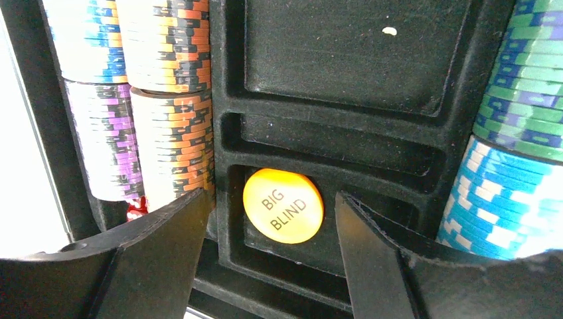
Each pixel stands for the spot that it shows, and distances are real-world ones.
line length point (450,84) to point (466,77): 11 mm.
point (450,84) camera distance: 108 mm.
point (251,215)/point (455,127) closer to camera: Point (455,127).
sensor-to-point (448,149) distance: 107 mm.
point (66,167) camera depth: 177 mm.
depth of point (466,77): 97 mm.
